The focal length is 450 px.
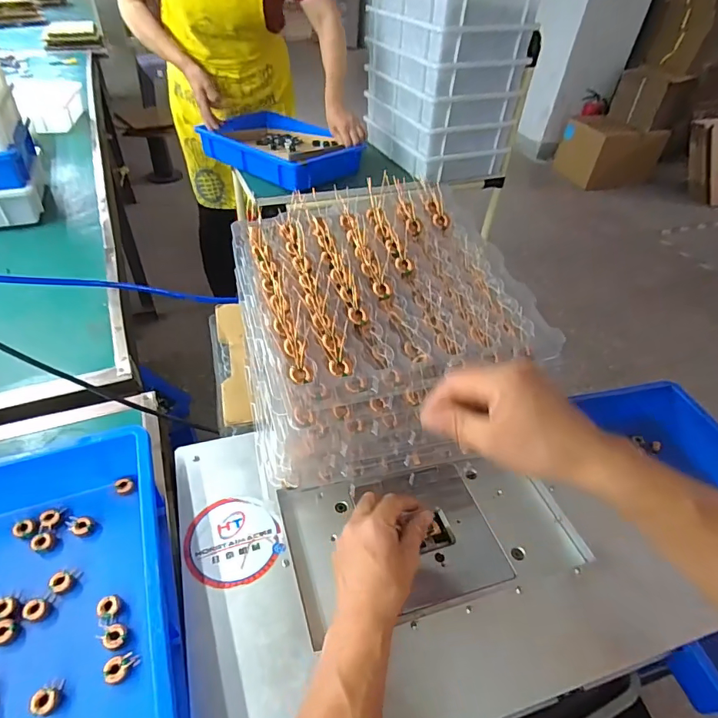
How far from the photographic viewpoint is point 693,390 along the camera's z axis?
166.4cm

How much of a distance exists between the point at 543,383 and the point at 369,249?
26.9cm

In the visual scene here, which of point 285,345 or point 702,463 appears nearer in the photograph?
point 285,345

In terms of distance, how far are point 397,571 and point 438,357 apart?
0.204 meters

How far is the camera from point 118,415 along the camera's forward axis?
2.081 ft

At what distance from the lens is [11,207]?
36.28 inches

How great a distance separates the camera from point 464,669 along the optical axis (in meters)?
0.444

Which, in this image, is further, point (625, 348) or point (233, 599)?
point (625, 348)

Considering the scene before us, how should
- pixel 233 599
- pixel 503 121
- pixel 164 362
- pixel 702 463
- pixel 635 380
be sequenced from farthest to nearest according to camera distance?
pixel 164 362 → pixel 635 380 → pixel 503 121 → pixel 702 463 → pixel 233 599

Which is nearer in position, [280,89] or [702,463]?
[702,463]

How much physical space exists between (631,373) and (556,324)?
0.352 meters

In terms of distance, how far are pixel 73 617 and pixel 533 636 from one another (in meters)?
0.461

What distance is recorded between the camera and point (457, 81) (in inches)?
44.93

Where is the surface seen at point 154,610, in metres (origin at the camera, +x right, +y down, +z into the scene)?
(-0.170, 0.209, 0.346)

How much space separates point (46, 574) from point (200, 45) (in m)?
1.306

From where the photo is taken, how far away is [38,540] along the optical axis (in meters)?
0.446

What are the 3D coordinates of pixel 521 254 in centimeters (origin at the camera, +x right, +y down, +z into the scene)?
(79.2, -49.5, 225.6)

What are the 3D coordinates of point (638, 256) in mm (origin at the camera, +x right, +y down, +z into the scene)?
(1130, -404, 1885)

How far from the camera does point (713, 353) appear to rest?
1.696 metres

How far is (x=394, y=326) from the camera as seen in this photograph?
0.483 metres

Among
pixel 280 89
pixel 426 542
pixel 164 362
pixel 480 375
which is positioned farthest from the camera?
pixel 164 362

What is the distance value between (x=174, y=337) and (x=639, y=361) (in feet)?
6.145

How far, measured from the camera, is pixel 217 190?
1538 mm
